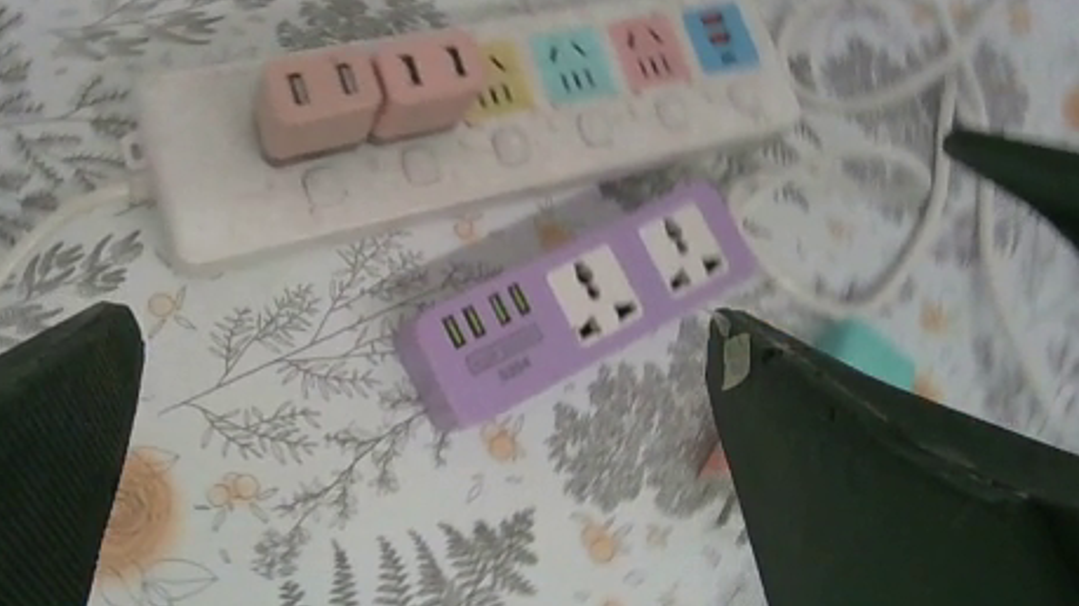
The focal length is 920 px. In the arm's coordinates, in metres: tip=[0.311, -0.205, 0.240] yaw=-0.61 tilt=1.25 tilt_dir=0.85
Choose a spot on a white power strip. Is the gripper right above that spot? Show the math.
White power strip: pixel (374, 189)
Going straight down, the gripper lands at: (247, 458)
Error right in the image ≈ 0.039 m
Error up in the image ≈ 0.103 m
Image right, in the arm's axes = (cos(yaw), sin(yaw)) = (cos(-0.61), sin(-0.61)) = (0.820, -0.573)
Image up, in the arm's axes = (-sin(yaw), cos(yaw)) = (0.573, 0.820)
Move = error right × image right + error up × image up = 0.039 × (0.820, -0.573) + 0.103 × (0.573, 0.820) = (0.091, 0.062) m
Goal = tip + move = (0.311, -0.205) + (0.091, 0.062) = (0.402, -0.143) m
Length of the move = √(0.091² + 0.062²) = 0.110 m
Lined up (within 0.02 m)? 0.110 ≥ 0.02, so no
